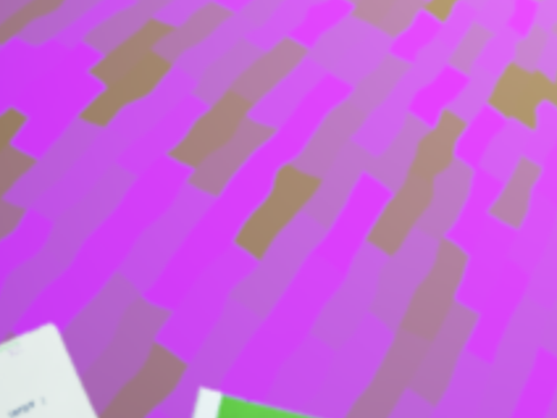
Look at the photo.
measured depth of the spot at (463,95) ... 36 cm
the spot at (285,38) depth estimate ... 35 cm
the spot at (377,274) camera distance ... 28 cm
camera-to-spot at (122,290) distance ... 26 cm
estimated depth of the spot at (295,222) ... 29 cm
line length the spot at (66,14) to the spot at (463,95) ... 23 cm
the spot at (416,22) camera distance ... 38 cm
lens-to-spot at (66,14) distance ... 33 cm
